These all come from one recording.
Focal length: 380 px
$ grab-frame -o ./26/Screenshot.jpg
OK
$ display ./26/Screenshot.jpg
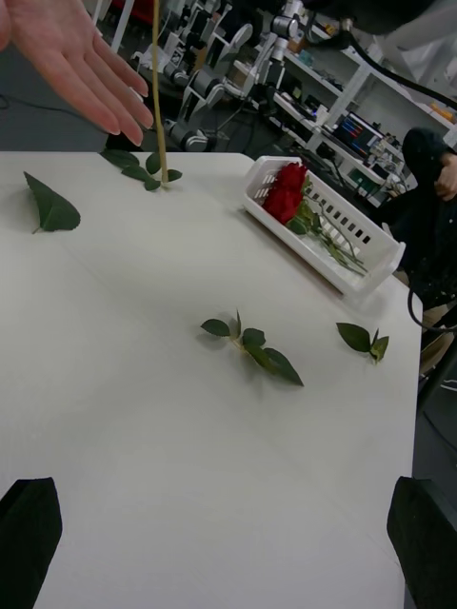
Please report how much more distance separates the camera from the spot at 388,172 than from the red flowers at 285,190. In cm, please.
207.7 centimetres
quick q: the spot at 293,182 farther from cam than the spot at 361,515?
Yes
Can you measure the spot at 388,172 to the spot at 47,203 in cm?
297.1 centimetres
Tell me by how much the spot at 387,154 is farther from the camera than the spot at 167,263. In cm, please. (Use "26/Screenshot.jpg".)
237.0 centimetres
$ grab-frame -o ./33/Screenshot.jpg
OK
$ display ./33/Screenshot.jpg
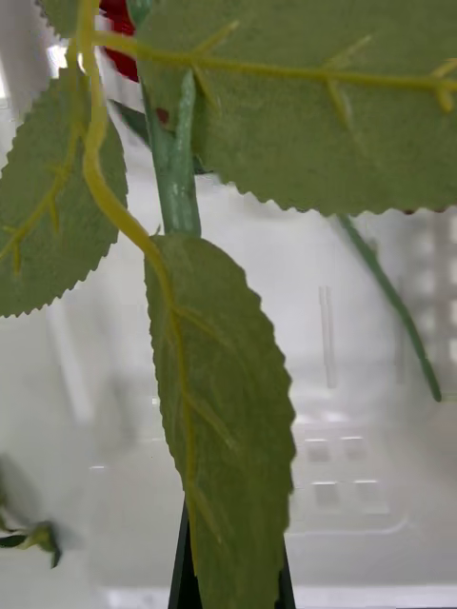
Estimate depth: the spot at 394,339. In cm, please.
24.1 centimetres
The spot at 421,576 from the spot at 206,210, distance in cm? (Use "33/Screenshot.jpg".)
22.3 centimetres
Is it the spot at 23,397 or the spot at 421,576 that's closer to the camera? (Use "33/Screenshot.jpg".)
The spot at 421,576
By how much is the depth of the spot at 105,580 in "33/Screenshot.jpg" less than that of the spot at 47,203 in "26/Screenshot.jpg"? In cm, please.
12.6 centimetres
